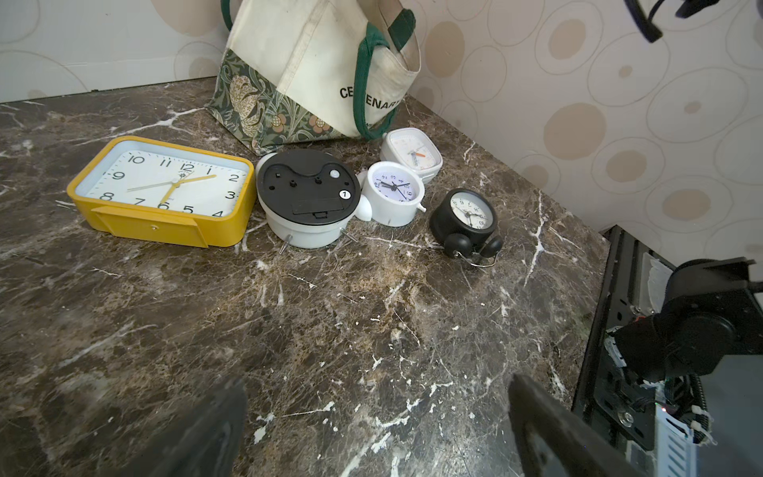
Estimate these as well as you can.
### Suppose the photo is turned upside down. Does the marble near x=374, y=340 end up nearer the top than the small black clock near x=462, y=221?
yes

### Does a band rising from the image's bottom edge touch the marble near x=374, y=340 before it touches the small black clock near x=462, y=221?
yes

